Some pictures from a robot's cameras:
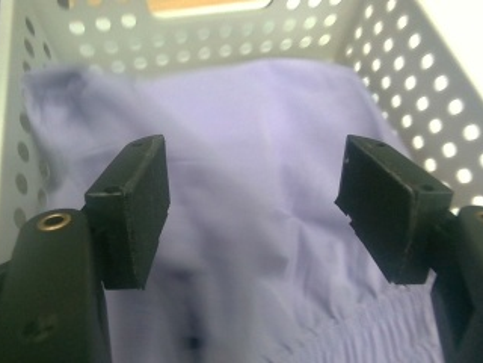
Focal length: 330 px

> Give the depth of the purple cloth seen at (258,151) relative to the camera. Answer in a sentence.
Looking through the camera, the purple cloth seen at (258,151) is about 19.0 cm away.
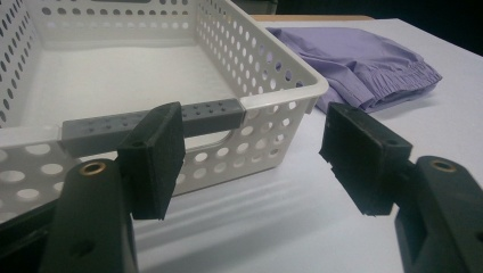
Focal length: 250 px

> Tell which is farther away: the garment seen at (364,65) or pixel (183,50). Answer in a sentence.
When the garment seen at (364,65) and pixel (183,50) are compared by camera distance, the farther is pixel (183,50).
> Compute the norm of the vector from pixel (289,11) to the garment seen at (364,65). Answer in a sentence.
The Euclidean distance from pixel (289,11) to the garment seen at (364,65) measures 161.9 cm.
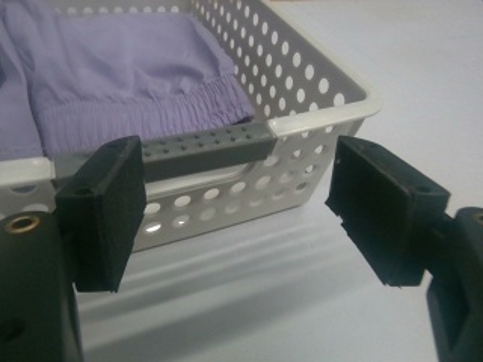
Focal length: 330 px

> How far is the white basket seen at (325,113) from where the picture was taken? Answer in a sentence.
From where the picture was taken, the white basket seen at (325,113) is about 14.1 cm away.
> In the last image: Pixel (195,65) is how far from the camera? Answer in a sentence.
From where the picture was taken, pixel (195,65) is about 24.1 cm away.
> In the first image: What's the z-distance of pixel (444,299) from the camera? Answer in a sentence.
Pixel (444,299) lies at roughly 7.4 cm from the camera.
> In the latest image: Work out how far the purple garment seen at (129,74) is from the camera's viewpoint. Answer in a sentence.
The purple garment seen at (129,74) sits 22.8 cm from the camera.
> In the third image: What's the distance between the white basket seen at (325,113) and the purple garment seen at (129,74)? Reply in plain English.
Straight-line distance, the white basket seen at (325,113) to the purple garment seen at (129,74): 15.2 cm.
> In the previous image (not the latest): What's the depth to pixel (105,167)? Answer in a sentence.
From the lens, pixel (105,167) is about 7.2 cm away.
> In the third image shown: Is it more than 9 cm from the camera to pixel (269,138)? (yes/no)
Yes.
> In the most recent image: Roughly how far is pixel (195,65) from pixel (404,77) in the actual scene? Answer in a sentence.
Between pixel (195,65) and pixel (404,77), the distance is 25.3 cm.
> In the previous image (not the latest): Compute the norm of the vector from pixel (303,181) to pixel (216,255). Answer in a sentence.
Measured point to point, pixel (303,181) and pixel (216,255) are 9.1 cm apart.
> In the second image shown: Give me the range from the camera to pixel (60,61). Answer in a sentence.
The depth at pixel (60,61) is 28.1 cm.
